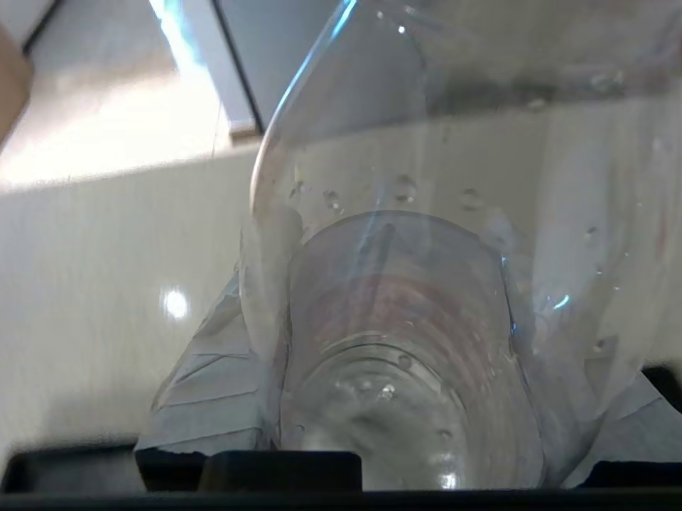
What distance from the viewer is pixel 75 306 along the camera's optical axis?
30.9cm

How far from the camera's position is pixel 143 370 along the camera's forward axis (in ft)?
0.916

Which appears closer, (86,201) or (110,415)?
(110,415)

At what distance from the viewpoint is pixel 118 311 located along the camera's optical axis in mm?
304

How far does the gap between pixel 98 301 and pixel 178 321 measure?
0.197 ft

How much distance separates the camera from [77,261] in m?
0.329

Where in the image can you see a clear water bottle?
(437, 284)

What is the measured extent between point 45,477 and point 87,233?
171 millimetres

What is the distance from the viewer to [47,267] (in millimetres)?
329

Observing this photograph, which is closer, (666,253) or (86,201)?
(666,253)

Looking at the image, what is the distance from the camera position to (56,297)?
31.4cm

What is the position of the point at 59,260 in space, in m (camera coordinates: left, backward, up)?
(0.202, -0.330, -0.003)

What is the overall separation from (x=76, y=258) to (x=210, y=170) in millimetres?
116

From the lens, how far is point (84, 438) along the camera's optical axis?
256 millimetres

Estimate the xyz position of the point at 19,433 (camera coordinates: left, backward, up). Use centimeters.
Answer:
(18.3, -26.2, -10.2)

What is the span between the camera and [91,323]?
0.300 m

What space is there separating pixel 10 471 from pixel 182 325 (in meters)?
0.114
